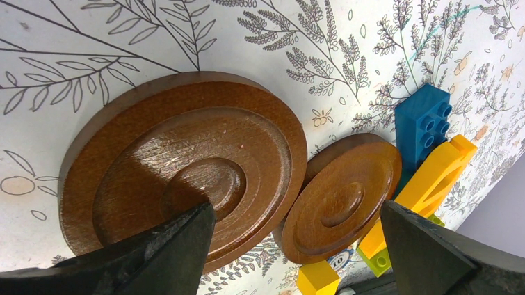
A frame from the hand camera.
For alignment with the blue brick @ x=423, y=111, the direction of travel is right.
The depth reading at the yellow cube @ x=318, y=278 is 245 millimetres.
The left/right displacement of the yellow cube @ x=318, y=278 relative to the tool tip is 17 millimetres right.
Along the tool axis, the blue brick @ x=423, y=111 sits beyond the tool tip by 71 millimetres.
